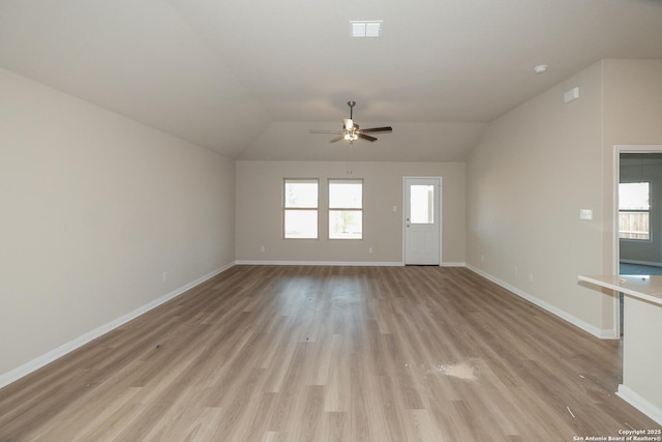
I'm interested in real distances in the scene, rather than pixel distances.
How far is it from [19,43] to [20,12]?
0.27 meters

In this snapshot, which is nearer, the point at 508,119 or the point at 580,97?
the point at 580,97

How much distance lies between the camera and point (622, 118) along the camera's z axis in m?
3.08

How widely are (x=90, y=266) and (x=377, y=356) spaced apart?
9.94ft

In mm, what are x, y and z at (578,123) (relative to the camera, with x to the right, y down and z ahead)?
(2871, -1127, 3391)

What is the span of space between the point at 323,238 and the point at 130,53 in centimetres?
518

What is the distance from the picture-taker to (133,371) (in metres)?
2.44

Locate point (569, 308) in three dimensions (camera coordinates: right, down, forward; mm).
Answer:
(2866, 1057, 3518)

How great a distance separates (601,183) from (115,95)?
5.20 m

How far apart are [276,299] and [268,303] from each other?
0.21 meters

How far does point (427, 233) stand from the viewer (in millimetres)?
7066

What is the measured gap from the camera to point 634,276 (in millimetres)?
2160

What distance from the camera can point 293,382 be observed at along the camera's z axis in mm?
2277

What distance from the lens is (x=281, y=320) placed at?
3.58m

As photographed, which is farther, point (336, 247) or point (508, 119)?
point (336, 247)

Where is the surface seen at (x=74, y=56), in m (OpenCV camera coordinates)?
(-2.11, -1.35, 2.41)

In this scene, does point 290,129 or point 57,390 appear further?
point 290,129

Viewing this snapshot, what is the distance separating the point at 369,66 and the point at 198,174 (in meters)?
3.56

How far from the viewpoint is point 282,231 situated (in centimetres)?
714

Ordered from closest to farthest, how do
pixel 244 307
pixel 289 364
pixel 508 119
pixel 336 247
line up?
pixel 289 364, pixel 244 307, pixel 508 119, pixel 336 247

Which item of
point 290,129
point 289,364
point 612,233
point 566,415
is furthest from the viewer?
point 290,129

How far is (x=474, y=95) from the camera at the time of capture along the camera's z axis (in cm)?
422

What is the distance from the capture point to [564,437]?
173 centimetres
